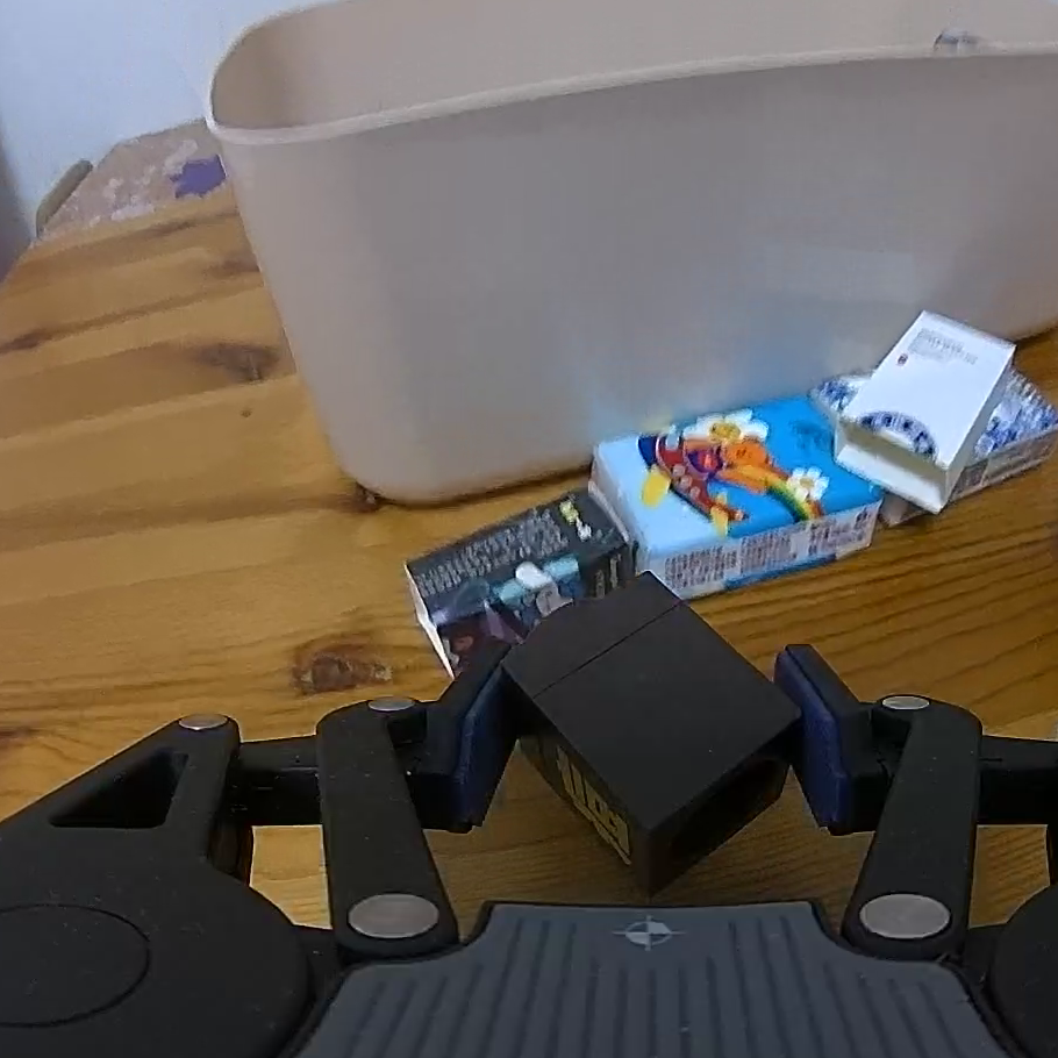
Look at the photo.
Is the white box near column 933, row 417's width under 2 inches? (Y/N)
Y

For this image, determine the depth of the large beige bin.
About 7.5 inches.

Can you estimate how far the white box near column 933, row 417 is from the blue cartoon pack near column 734, row 499?
2.2 inches

How distant is the small black box near column 653, row 726 from the dark box near column 515, row 584?
My estimate is 3.0 inches.

How far from the camera would you say the white box near column 933, row 417 is?
Somewhere near 8.3 inches.

